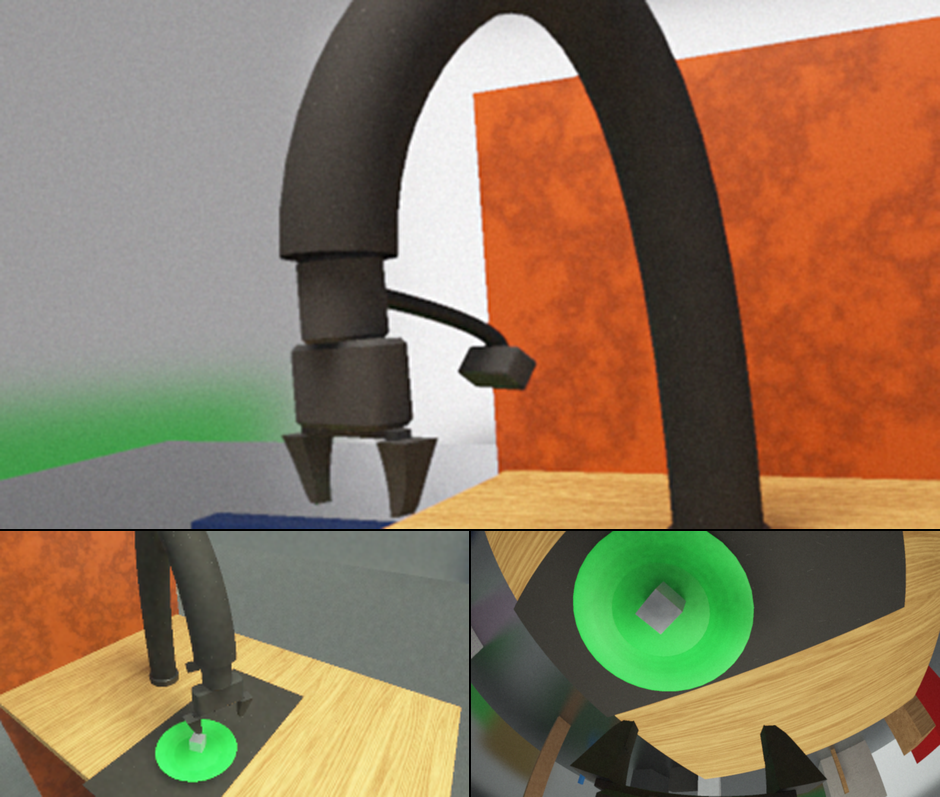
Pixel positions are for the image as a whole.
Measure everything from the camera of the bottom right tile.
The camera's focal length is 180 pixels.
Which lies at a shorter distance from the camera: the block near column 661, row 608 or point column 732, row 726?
Going with the block near column 661, row 608.
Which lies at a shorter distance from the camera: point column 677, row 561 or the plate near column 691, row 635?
Going with point column 677, row 561.
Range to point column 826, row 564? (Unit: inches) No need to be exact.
Approximately 5 in.
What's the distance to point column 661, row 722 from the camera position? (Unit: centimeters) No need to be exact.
Estimated at 30 cm.
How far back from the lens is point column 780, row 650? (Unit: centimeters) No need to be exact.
That's 20 cm.
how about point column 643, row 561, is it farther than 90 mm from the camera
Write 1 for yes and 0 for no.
1
